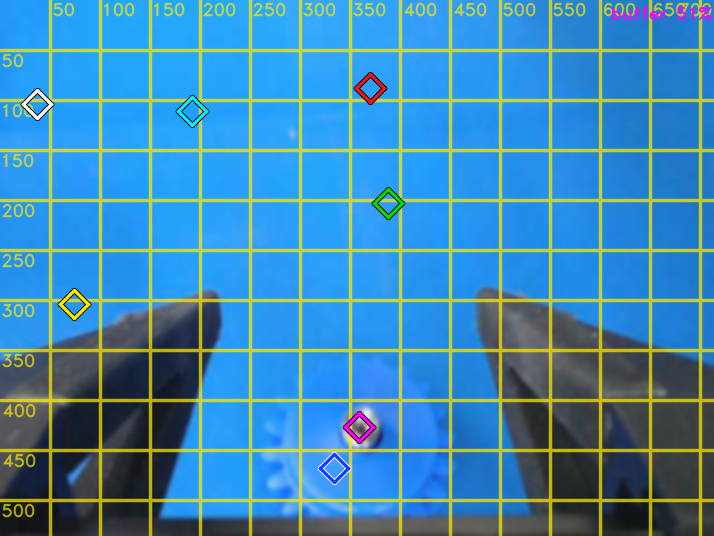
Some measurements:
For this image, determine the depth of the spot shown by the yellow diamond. 286 mm
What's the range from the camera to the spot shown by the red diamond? 348 mm
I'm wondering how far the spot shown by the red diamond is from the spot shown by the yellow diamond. 168 mm
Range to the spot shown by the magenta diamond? 224 mm
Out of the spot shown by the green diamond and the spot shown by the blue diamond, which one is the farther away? the spot shown by the green diamond
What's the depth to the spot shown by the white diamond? 334 mm
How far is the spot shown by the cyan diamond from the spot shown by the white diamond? 71 mm
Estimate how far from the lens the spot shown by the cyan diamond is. 336 mm
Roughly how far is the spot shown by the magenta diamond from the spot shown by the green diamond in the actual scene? 122 mm
